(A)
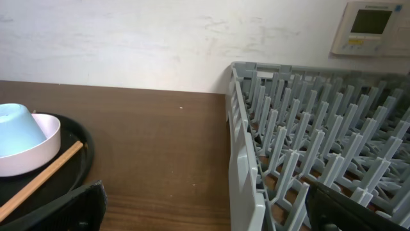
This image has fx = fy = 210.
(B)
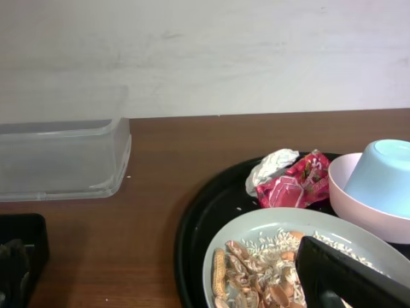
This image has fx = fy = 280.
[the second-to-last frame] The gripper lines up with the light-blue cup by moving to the left.
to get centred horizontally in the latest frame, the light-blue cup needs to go left.
